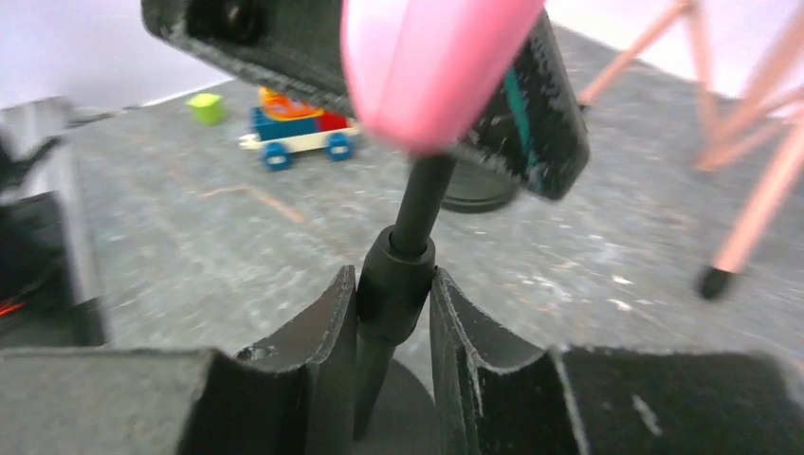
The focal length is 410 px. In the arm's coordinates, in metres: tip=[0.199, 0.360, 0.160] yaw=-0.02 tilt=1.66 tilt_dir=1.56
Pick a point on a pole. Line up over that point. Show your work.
Pole: at (425, 204)
Where the gripper would land: (393, 407)
Offset right in the picture ≈ 0.007 m
Offset up in the picture ≈ -0.010 m (measured parallel to the ground, though from here the point appears above the landing spot)
Picture right, in the arm's axes = (cos(yaw), sin(yaw)) = (cos(-0.02), sin(-0.02)) = (1.000, -0.020)
Picture up, in the arm's axes = (-sin(yaw), cos(yaw)) = (0.020, 1.000)
Move = offset right * picture right + offset up * picture up = 0.007 * (1.000, -0.020) + (-0.010) * (0.020, 1.000) = (0.007, -0.010) m
Goal = tip + move = (0.199, 0.360) + (0.007, -0.010) = (0.206, 0.350) m
Length of the move = sqrt(0.007^2 + (-0.010)^2) = 0.012 m
Lined up before moving (within 0.02 m)? 0.012 < 0.02, so yes
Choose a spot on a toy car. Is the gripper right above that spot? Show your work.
Toy car: at (294, 133)
Where the gripper would land: (393, 407)
Offset right in the picture ≈ -0.103 m
Offset up in the picture ≈ 0.260 m
Picture right, in the arm's axes = (cos(yaw), sin(yaw)) = (cos(-0.02), sin(-0.02)) = (1.000, -0.020)
Picture up, in the arm's axes = (-sin(yaw), cos(yaw)) = (0.020, 1.000)
Move = offset right * picture right + offset up * picture up = -0.103 * (1.000, -0.020) + 0.260 * (0.020, 1.000) = (-0.098, 0.262) m
Goal = tip + move = (0.199, 0.360) + (-0.098, 0.262) = (0.101, 0.622) m
Length of the move = sqrt((-0.098)^2 + 0.262^2) = 0.280 m
Lined up (within 0.02 m)? 0.280 >= 0.02, so no
